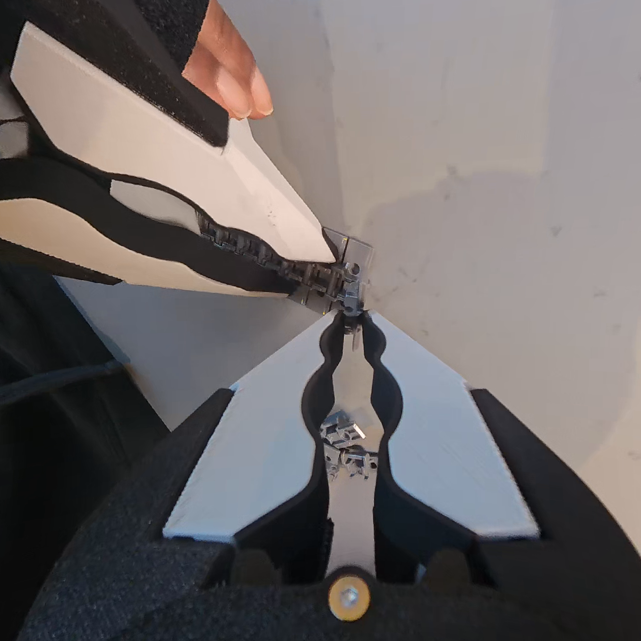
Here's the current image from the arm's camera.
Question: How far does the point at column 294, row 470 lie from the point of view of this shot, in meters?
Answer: Approximately 0.072 m

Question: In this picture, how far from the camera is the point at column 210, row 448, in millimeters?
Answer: Approximately 79 mm

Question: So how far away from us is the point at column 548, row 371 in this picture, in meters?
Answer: Approximately 0.137 m

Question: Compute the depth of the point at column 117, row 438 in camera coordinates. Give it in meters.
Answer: Approximately 0.277 m

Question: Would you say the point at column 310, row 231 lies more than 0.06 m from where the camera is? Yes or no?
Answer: Yes

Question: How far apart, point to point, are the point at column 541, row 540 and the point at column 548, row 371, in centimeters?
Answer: Approximately 9.6 cm

